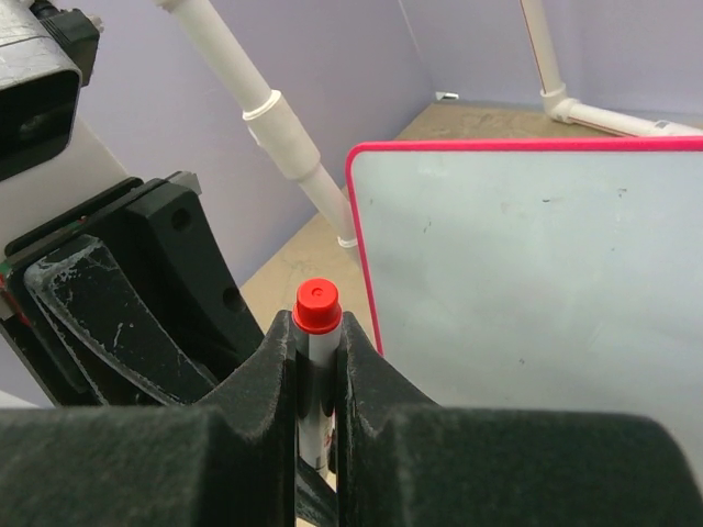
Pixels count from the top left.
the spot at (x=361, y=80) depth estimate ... 33.6 inches.
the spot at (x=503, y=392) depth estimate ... 14.3 inches.
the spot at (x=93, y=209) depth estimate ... 6.0 inches.
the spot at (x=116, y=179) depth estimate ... 6.3 inches.
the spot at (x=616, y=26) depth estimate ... 24.5 inches.
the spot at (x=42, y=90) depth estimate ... 4.3 inches.
